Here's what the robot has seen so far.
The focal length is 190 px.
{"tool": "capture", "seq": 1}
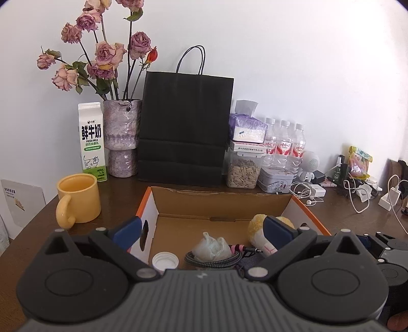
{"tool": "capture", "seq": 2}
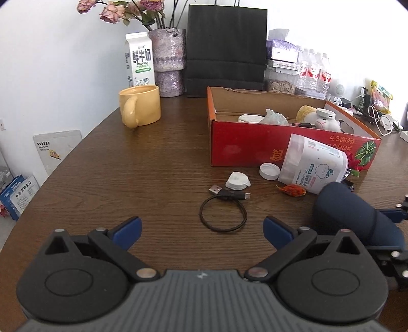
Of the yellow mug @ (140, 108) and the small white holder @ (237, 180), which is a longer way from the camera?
the yellow mug
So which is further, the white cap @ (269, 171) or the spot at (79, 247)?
the white cap @ (269, 171)
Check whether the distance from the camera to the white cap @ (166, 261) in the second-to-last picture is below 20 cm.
nope
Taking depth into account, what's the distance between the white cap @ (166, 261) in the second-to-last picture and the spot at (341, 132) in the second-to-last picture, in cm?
83.6 cm
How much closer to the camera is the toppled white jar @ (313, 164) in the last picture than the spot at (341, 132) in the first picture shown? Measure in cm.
46.7 cm
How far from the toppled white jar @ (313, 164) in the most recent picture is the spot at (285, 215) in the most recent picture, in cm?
7.0 cm
